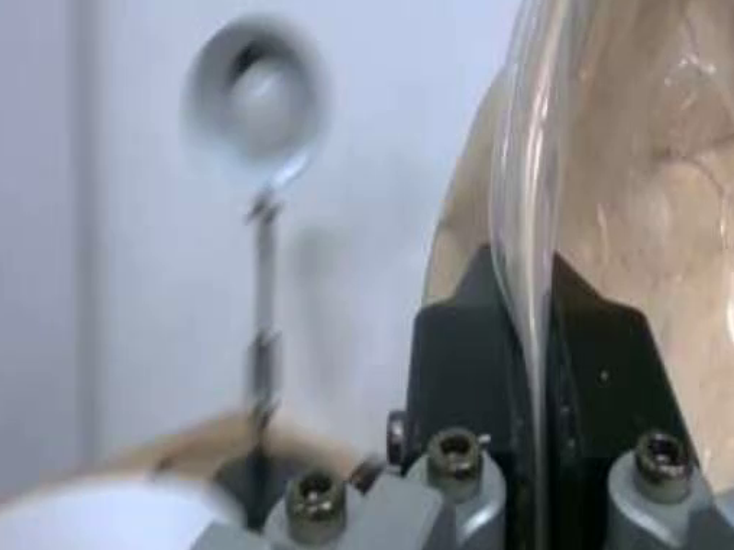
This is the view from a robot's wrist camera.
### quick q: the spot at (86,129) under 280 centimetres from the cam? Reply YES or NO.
YES

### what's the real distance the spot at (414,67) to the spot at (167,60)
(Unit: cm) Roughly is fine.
Around 49 centimetres

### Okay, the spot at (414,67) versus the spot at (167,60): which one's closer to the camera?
The spot at (414,67)

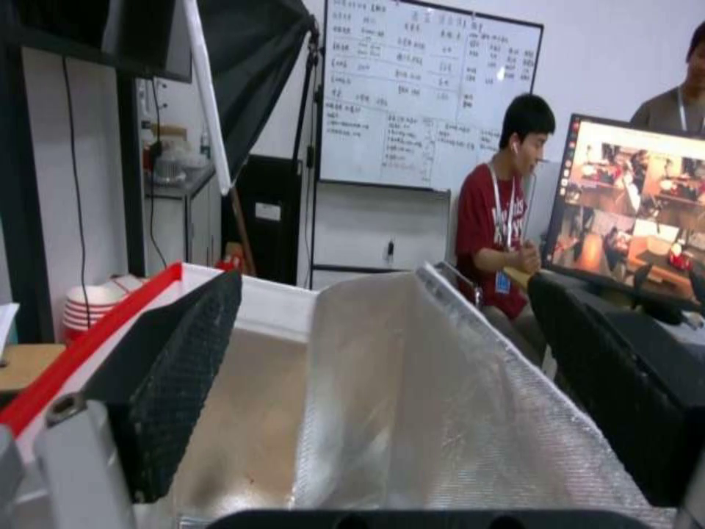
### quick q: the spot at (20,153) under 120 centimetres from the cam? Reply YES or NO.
YES

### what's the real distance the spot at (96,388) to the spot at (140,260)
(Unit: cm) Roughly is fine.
Around 129 centimetres

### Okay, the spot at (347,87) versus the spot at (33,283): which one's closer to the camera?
The spot at (33,283)

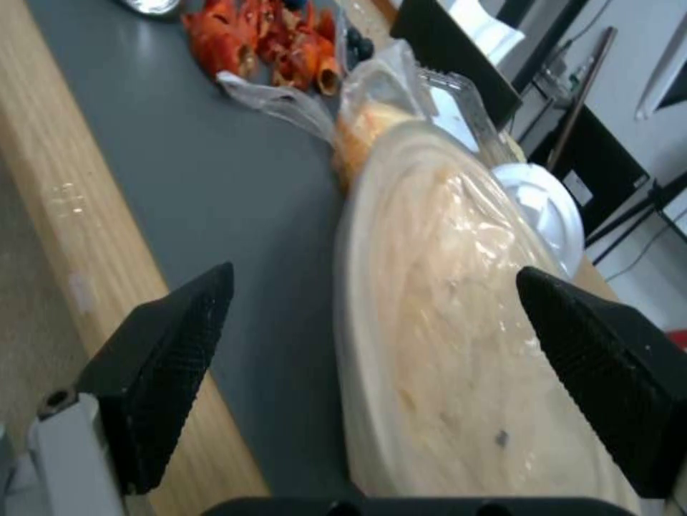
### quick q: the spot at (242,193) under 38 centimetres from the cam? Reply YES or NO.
YES

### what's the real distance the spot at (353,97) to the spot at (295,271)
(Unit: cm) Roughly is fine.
Around 11 centimetres

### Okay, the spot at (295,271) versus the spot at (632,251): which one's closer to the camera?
The spot at (295,271)

